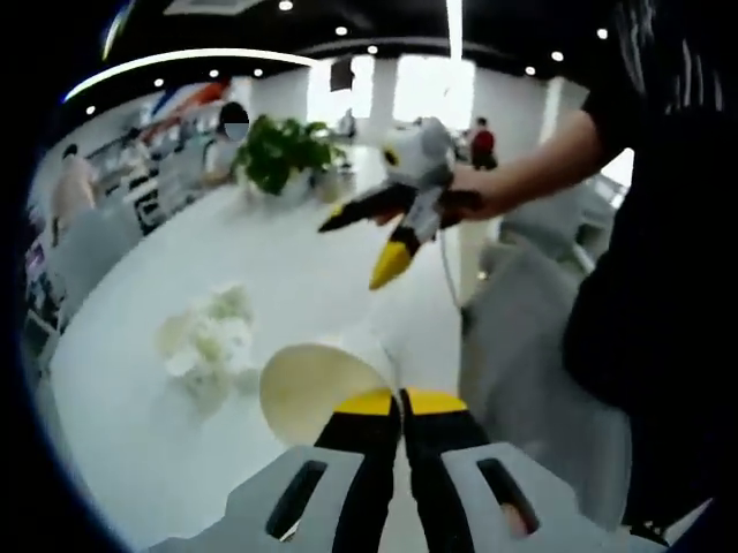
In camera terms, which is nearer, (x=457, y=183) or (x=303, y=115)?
(x=457, y=183)

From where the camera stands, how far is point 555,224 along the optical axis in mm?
1125

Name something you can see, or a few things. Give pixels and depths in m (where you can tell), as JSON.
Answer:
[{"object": "paper cup", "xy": [309, 392]}, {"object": "potted plant", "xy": [284, 149], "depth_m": 0.580}]

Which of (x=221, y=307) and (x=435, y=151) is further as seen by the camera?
(x=221, y=307)

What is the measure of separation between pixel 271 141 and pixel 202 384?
0.66m

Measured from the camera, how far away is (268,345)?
34.4 cm

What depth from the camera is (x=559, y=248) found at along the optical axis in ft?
3.71

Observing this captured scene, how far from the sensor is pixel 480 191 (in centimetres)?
26.1

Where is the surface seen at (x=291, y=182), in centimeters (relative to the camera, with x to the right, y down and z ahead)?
(-33.9, -33.0, 70.4)

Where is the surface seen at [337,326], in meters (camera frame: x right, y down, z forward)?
(-0.093, 0.069, 0.386)

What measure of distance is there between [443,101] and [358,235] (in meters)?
4.87

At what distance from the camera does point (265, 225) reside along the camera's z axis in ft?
2.13

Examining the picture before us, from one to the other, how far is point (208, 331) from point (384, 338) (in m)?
0.28

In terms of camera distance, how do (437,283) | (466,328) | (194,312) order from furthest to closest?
(437,283) → (466,328) → (194,312)

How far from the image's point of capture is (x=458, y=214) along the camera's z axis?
295 millimetres

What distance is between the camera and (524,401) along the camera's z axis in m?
0.23

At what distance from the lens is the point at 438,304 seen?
440 millimetres

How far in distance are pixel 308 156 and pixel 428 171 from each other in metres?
0.57
